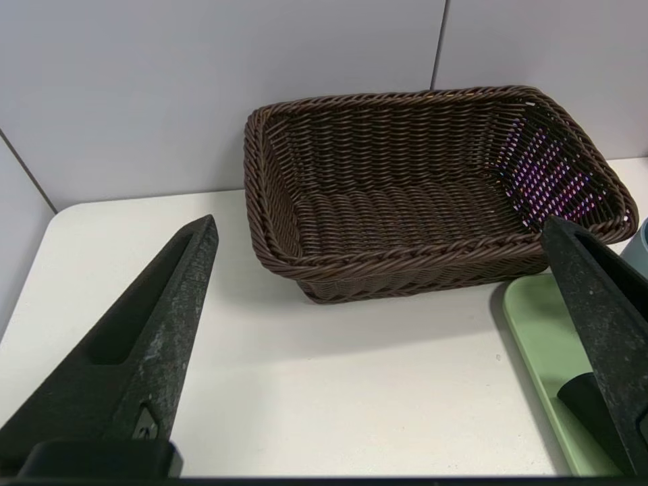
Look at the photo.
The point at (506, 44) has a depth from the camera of 39.2 centimetres.
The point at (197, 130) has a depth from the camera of 42.7 centimetres.
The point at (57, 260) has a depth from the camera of 42.9 centimetres.
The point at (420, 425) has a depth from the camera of 31.9 centimetres.
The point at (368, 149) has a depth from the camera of 44.0 centimetres.
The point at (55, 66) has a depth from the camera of 36.5 centimetres.
